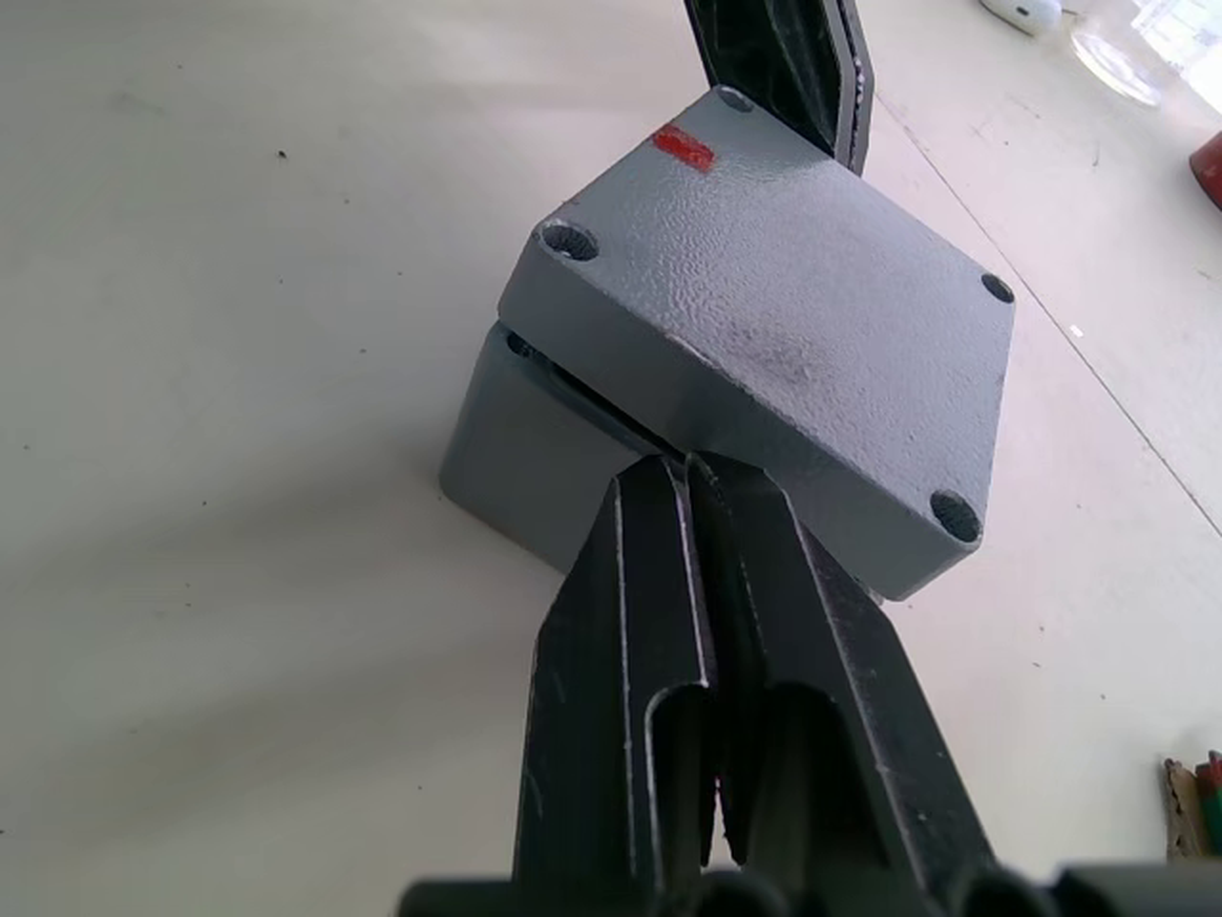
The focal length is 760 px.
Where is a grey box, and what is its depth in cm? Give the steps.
Location: (732, 300)
Edge pixels: (523, 250), (978, 542)
Size in the image = √((978 - 523)² + (542 - 250)²) = 541 px
Physical size ≈ 6.9 cm
Distance from the camera = focal length · physical size / size in the image = 760 · 6.9 / 541 = 9.7 cm
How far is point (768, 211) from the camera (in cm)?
12.5
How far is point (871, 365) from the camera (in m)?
0.110
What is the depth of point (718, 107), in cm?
14.1
